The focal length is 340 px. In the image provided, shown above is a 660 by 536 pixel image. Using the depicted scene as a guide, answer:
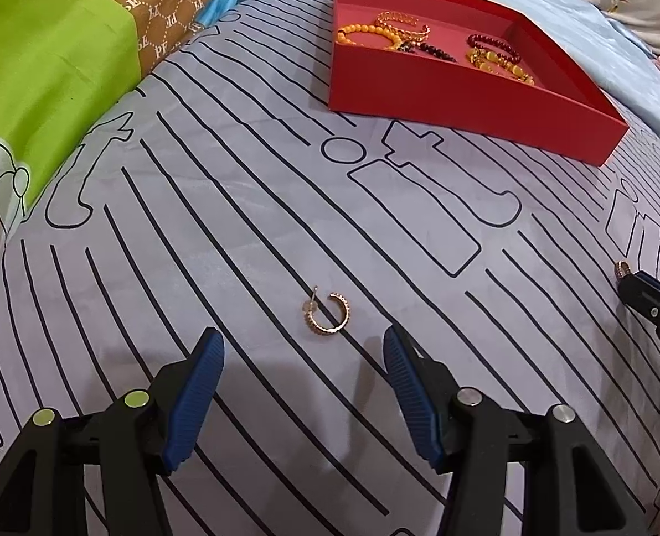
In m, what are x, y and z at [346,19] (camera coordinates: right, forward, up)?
(0.023, 0.281, 0.253)

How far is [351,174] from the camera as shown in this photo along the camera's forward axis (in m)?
0.174

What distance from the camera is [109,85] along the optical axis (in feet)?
0.589

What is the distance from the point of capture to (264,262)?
0.477ft

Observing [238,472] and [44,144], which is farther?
[44,144]

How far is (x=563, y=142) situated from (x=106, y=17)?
35.4cm

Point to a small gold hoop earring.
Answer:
[326, 315]

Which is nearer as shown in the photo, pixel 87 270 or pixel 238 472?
pixel 238 472

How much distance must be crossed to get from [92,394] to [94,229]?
83 mm

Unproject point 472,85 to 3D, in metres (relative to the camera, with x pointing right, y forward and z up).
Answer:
(0.088, 0.171, 0.107)

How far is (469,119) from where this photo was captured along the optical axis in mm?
196

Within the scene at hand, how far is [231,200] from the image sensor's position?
158 millimetres

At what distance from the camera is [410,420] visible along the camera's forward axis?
87 mm

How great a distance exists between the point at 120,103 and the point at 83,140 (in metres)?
0.042

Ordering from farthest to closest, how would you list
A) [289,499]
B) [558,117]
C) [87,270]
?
[558,117] > [87,270] > [289,499]

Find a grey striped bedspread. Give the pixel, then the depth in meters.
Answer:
(213, 193), 0.159 meters

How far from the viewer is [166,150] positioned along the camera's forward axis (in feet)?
0.553

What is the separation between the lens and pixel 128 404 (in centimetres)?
6.9

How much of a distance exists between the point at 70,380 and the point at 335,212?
145 mm
